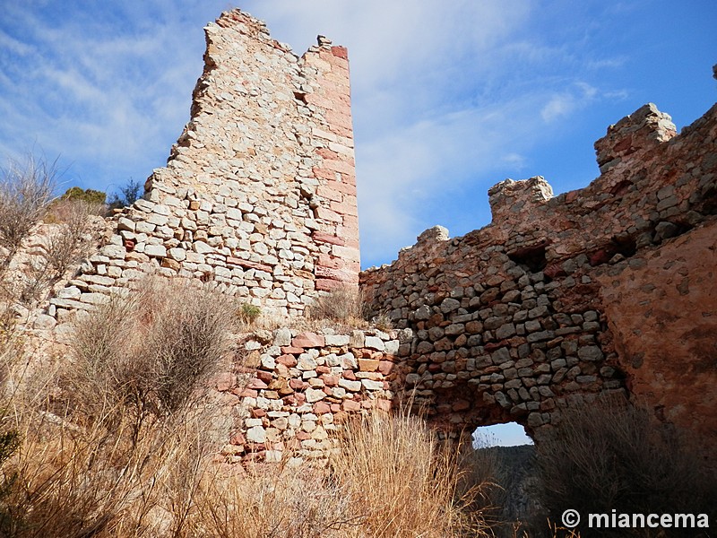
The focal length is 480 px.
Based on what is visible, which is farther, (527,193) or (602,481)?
(527,193)

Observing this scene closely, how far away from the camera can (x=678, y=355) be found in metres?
4.69

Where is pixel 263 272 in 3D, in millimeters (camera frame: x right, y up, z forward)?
(-1551, -51, 7895)

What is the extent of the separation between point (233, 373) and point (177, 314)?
0.94 metres

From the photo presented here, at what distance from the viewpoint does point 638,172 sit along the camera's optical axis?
5.65 metres

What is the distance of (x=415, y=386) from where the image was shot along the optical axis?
620 centimetres

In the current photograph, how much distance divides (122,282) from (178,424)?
3264mm

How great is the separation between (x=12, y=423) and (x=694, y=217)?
6.20 metres

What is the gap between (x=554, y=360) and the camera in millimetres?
5555

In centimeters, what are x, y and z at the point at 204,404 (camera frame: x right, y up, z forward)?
(-152, -135, 477)

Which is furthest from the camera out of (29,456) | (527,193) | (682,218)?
(527,193)

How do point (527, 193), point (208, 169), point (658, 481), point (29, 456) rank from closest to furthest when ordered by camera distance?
point (29, 456) < point (658, 481) < point (527, 193) < point (208, 169)

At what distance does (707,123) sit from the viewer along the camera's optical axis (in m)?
5.05

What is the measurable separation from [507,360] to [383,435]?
1.91 metres

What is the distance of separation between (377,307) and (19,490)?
5873 mm

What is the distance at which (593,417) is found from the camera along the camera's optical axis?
469 centimetres

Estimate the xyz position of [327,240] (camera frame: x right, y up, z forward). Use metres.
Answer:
(-0.57, 0.52, 8.80)

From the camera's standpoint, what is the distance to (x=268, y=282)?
25.8ft

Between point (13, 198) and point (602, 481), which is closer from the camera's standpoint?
point (602, 481)

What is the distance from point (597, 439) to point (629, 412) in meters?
0.59

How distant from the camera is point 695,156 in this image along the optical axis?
512 centimetres

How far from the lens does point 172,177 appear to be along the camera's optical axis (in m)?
7.54

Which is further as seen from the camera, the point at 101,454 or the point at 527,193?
the point at 527,193
